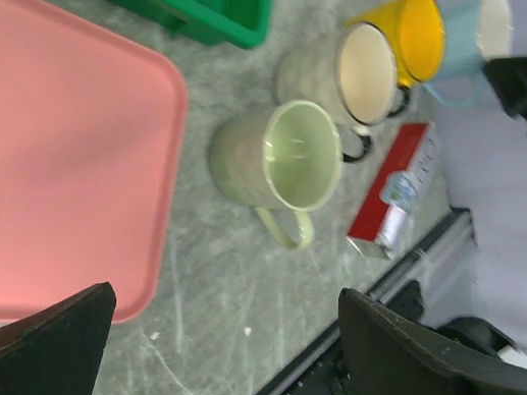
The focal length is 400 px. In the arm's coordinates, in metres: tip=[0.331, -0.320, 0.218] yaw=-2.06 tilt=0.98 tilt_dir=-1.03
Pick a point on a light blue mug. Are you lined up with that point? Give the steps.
Light blue mug: pixel (478, 25)
Going straight down, the gripper lands at: (76, 250)
Error right in the picture ≈ 0.379 m
Error up in the picture ≈ 0.230 m
Picture right, in the arm's axes = (cos(yaw), sin(yaw)) = (cos(-2.06), sin(-2.06)) = (-0.470, -0.883)
Picture up, in the arm's axes = (-sin(yaw), cos(yaw)) = (0.883, -0.470)
Move = error right · picture right + error up · picture up = 0.379 · (-0.470, -0.883) + 0.230 · (0.883, -0.470) = (0.025, -0.443) m
Target = tip + move = (0.331, -0.320) + (0.025, -0.443) = (0.356, -0.763) m
Length of the move = √(0.025² + (-0.443)²) = 0.444 m
Lined up (within 0.02 m)? 0.444 ≥ 0.02, so no
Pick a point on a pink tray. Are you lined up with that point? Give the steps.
Pink tray: pixel (50, 119)
Going straight down, the gripper lands at: (76, 250)
Error right in the picture ≈ -0.017 m
Error up in the picture ≈ 0.096 m
Picture right, in the arm's axes = (cos(yaw), sin(yaw)) = (cos(-2.06), sin(-2.06)) = (-0.470, -0.883)
Picture up, in the arm's axes = (-sin(yaw), cos(yaw)) = (0.883, -0.470)
Move = error right · picture right + error up · picture up = -0.017 · (-0.470, -0.883) + 0.096 · (0.883, -0.470) = (0.093, -0.030) m
Target = tip + move = (0.331, -0.320) + (0.093, -0.030) = (0.424, -0.350) m
Length of the move = √(0.093² + (-0.030)²) = 0.098 m
Lined up (within 0.02 m)? 0.098 ≥ 0.02, so no
